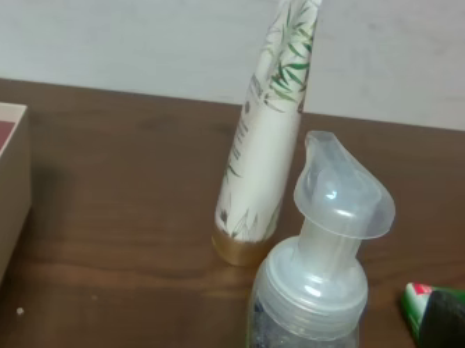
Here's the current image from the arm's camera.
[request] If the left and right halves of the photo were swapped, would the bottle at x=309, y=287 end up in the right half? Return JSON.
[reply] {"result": "no"}
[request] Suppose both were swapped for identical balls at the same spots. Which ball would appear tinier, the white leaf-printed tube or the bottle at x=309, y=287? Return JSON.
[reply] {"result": "the white leaf-printed tube"}
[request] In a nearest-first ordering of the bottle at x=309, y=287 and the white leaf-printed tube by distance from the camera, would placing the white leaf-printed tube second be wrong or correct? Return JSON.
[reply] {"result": "correct"}
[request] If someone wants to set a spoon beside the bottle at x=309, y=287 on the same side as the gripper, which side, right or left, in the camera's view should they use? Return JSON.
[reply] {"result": "left"}
